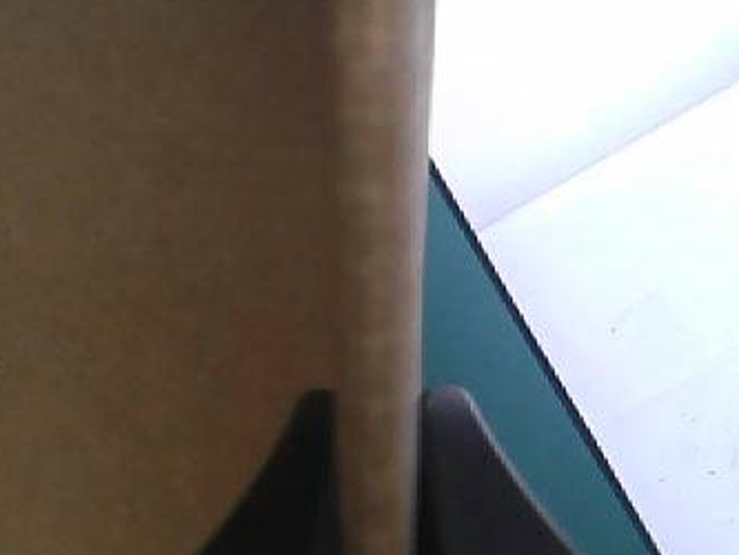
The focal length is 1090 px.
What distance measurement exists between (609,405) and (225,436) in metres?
0.28

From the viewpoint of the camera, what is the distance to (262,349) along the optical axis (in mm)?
181

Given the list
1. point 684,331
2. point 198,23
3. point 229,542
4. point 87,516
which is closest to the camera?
point 229,542

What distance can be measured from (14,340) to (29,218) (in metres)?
0.02

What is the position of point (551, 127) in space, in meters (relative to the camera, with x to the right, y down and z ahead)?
(0.077, -0.063, 0.458)

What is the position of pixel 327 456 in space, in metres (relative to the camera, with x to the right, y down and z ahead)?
(-0.004, 0.016, 0.103)

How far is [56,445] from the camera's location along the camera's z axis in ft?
0.62

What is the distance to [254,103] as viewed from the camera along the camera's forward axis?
0.17m

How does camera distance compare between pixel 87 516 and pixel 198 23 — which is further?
pixel 87 516

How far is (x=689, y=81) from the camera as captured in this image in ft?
1.52

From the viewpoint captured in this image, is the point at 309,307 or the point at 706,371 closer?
the point at 309,307

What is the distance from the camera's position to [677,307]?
440mm

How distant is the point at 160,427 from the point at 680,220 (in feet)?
0.99

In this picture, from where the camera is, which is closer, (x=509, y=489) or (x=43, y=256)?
(x=509, y=489)

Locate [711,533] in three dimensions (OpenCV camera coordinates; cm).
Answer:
(13.3, 9.9, 44.0)

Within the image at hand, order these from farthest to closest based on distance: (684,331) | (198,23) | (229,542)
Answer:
(684,331) > (198,23) > (229,542)

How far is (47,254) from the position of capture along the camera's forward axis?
178mm

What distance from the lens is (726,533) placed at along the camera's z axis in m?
0.44

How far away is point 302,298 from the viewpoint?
6.99 inches

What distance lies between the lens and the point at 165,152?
171 mm
